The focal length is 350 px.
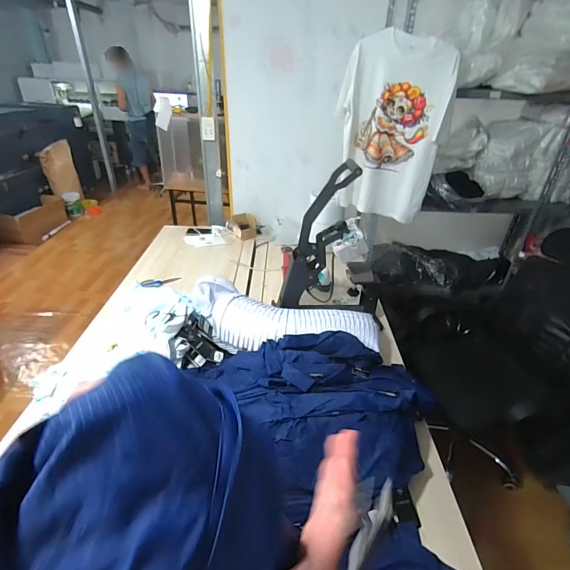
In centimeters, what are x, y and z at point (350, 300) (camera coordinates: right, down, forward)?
(29.2, 7.0, 153.9)

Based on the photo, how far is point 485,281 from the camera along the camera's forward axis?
6.378 ft

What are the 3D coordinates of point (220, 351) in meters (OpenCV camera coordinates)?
(-0.220, 0.227, 1.180)

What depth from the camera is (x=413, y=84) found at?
1399mm

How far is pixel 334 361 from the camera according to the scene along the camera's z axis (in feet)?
3.42

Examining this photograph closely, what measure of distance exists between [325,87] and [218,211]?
95.1 cm

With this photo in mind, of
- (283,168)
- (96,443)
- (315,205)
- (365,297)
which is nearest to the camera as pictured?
(96,443)

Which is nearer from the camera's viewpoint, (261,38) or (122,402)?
(122,402)

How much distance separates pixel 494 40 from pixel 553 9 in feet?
0.78

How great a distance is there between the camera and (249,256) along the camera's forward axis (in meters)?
1.89

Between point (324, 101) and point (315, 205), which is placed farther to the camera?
point (324, 101)

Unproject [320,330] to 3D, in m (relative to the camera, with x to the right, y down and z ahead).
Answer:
(0.119, 0.155, 1.173)

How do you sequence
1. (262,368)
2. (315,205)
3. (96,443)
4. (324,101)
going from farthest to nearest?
1. (324,101)
2. (315,205)
3. (262,368)
4. (96,443)

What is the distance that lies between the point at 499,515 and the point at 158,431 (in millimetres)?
1925

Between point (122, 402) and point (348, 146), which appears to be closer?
point (122, 402)

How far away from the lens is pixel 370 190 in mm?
1653

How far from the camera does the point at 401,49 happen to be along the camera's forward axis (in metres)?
1.36

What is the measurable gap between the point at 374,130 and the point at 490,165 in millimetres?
626

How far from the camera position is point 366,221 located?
179.5 centimetres

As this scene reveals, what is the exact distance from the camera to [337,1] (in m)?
1.58

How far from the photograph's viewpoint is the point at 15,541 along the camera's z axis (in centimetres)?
12.7

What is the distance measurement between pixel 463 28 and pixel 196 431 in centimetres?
195.6

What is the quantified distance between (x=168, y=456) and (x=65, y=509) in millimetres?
42
